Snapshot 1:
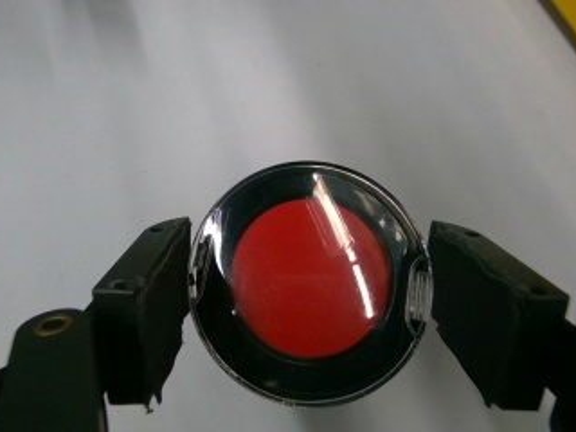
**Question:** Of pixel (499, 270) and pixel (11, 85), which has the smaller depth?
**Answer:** pixel (499, 270)

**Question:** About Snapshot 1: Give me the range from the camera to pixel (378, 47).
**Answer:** approximately 7.6 inches

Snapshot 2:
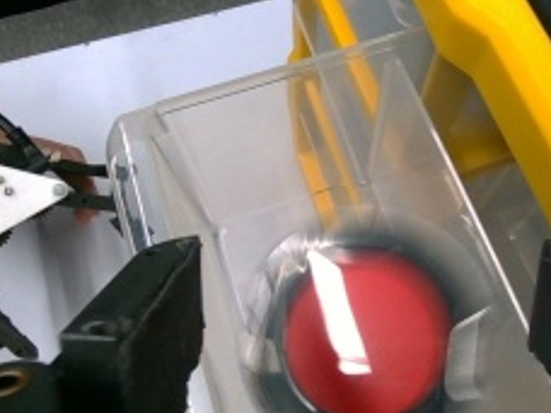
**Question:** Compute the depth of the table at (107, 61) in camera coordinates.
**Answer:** approximately 20.2 inches

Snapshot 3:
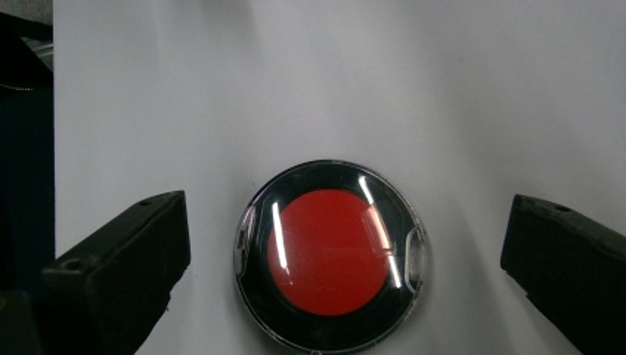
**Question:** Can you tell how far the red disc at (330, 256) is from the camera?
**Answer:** approximately 4.0 inches

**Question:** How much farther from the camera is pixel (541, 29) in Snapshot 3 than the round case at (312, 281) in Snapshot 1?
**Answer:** 1.9 inches

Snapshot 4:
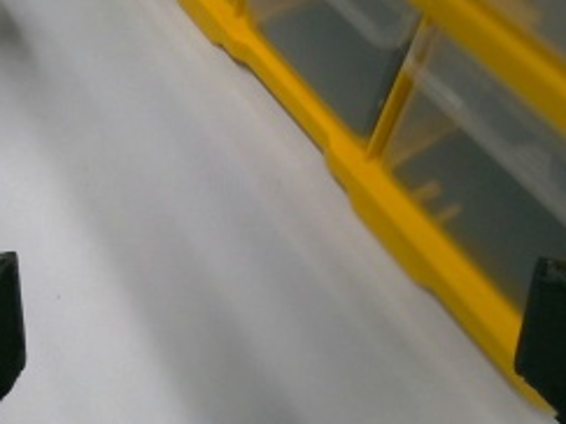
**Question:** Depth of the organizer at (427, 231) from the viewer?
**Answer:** approximately 9.4 inches

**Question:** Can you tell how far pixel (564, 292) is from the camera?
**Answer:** approximately 3.4 inches

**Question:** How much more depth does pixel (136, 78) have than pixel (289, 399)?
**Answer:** approximately 3.3 inches

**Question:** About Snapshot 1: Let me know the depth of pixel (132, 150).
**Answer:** approximately 6.9 inches

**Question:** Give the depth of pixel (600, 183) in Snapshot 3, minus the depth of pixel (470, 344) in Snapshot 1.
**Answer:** 1.2 inches

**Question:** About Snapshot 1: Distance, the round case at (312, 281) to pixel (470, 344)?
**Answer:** approximately 1.3 inches

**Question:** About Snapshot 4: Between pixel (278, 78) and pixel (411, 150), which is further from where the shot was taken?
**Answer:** pixel (278, 78)

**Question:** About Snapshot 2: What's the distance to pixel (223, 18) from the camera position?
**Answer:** approximately 20.5 inches

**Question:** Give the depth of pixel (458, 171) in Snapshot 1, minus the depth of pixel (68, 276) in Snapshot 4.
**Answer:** -2.2 inches

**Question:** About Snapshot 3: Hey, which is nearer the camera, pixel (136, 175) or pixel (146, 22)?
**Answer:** pixel (136, 175)

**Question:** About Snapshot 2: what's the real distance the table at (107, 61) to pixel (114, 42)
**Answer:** approximately 0.9 inches

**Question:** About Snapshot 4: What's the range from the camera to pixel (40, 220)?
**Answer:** approximately 9.5 inches

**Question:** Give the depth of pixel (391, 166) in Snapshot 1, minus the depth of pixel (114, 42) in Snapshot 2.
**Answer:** -13.7 inches

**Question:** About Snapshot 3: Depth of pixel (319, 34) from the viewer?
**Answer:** approximately 5.5 inches

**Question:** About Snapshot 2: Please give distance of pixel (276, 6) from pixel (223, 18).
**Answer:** approximately 2.1 inches

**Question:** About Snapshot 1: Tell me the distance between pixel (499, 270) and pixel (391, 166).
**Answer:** approximately 4.2 inches

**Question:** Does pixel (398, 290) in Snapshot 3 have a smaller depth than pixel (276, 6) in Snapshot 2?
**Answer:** yes

